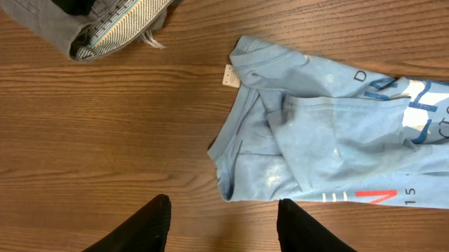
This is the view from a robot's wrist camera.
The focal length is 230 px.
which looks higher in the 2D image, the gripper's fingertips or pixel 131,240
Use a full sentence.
In the 2D image, the gripper's fingertips appear higher than pixel 131,240.
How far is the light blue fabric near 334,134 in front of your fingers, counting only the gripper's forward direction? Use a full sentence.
The gripper's remaining advance to be level with the light blue fabric near 334,134 is 7.8 in.
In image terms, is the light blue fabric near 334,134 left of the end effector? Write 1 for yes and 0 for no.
0
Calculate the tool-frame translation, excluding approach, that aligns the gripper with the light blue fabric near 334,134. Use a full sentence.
To center the light blue fabric near 334,134 on the tool axis, the gripper moves 5.7 in to the right and 2.8 in down.
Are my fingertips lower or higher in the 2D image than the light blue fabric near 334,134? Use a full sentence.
In the 2D image, the fingertips appear lower than the light blue fabric near 334,134.
